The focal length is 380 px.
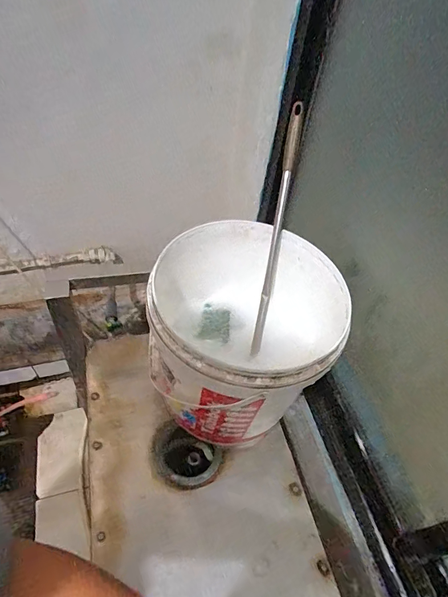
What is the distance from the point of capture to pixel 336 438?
2.378 ft

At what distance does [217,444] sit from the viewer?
69.8cm

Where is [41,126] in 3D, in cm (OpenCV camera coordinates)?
(-35.3, -33.3, 72.4)

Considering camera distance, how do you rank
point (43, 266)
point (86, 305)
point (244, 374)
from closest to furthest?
point (244, 374) → point (43, 266) → point (86, 305)

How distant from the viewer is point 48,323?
47.98 inches

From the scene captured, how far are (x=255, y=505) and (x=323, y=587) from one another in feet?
0.498

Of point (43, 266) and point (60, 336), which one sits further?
point (60, 336)

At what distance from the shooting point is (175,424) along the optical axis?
27.63 inches

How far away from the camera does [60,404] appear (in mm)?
1415

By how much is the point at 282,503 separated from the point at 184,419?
0.735ft

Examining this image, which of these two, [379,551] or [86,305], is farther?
[86,305]

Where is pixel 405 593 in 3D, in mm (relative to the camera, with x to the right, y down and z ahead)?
(281, 456, 580)

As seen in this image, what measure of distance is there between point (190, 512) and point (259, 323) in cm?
34.5

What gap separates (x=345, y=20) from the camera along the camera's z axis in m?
0.582

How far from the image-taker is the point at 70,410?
4.568ft

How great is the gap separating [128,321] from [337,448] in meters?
0.864

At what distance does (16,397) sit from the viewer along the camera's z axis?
145.9cm

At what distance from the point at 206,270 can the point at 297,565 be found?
20.53 inches

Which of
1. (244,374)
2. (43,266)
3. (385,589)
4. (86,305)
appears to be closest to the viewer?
(244,374)

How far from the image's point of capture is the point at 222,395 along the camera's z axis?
54.7cm

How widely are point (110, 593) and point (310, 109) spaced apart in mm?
758

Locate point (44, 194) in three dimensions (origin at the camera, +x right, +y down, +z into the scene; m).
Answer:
(-0.502, -0.291, 1.051)

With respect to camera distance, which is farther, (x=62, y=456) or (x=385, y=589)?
(x=62, y=456)
